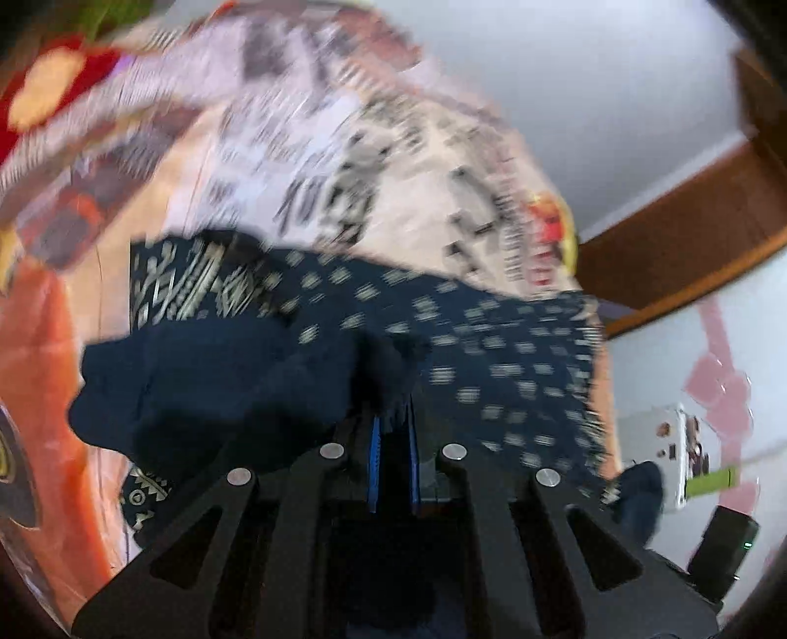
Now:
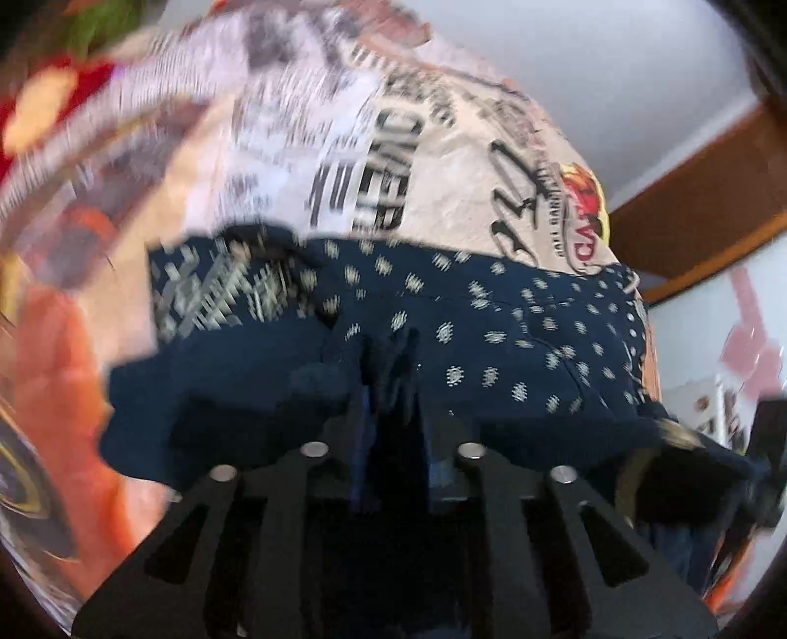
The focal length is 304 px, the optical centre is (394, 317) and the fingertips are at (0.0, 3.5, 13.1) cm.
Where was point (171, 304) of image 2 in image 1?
[148, 295]
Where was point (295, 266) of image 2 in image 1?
[260, 270]
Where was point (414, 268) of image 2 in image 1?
[371, 279]
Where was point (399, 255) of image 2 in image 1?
[355, 268]
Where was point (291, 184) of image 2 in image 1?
[265, 195]
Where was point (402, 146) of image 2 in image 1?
[369, 167]
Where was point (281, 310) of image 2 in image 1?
[244, 308]
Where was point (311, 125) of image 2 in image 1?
[290, 140]
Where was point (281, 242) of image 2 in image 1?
[250, 248]
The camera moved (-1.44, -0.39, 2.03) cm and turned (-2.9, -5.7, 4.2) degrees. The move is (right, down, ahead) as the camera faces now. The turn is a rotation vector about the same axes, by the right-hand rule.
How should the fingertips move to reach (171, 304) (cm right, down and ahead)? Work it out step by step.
Match in image 1: (148, 295)
Lens distortion: too large to triangulate
Depth ≈ 15.4 cm
Right of the camera ≈ -14.1 cm
Down from the camera ≈ -0.8 cm
From the fingertips = (right, down, depth) - fingertips = (-14.1, -0.8, 15.4) - (0.0, 3.5, 13.1) = (-14.1, -4.3, 2.3) cm
Between the fingers? no
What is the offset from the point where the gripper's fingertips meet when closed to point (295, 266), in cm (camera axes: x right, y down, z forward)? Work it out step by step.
Match in image 1: (260, 270)
Lens distortion: small
Without the rotation = (260, 270) rotated by (2.9, 5.7, -4.2) degrees = (290, 265)
Shift in x = 290 - 295 = -5 px, too small to triangulate
Depth ≈ 17.5 cm
Right of the camera ≈ -6.0 cm
Down from the camera ≈ -3.1 cm
From the fingertips = (right, down, depth) - fingertips = (-6.0, -3.1, 17.5) - (0.0, 3.5, 13.1) = (-6.0, -6.6, 4.4) cm
Between the fingers? no
